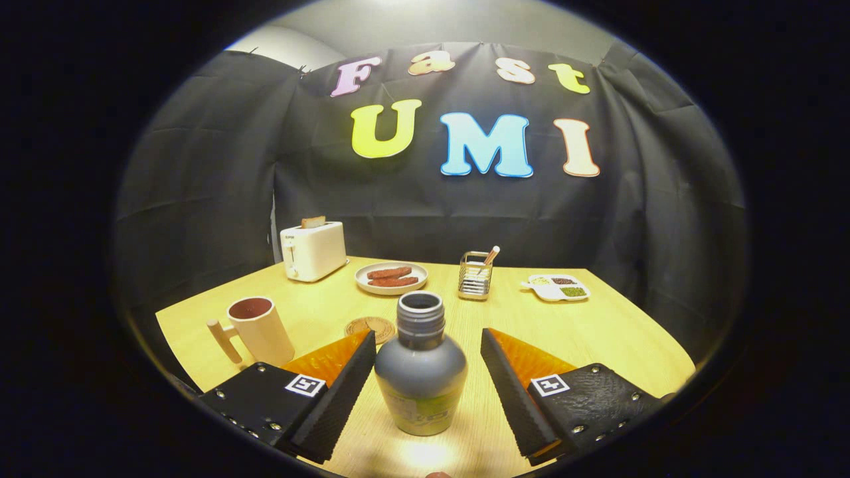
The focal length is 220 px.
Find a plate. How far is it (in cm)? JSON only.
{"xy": [417, 271], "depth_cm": 56.1}
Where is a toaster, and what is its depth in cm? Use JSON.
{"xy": [314, 246], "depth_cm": 52.7}
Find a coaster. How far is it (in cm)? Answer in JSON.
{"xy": [379, 324], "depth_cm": 34.2}
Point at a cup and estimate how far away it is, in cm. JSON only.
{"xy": [252, 313], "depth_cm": 22.0}
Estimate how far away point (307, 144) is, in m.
0.793
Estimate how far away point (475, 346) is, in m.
0.284
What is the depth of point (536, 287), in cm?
44.2
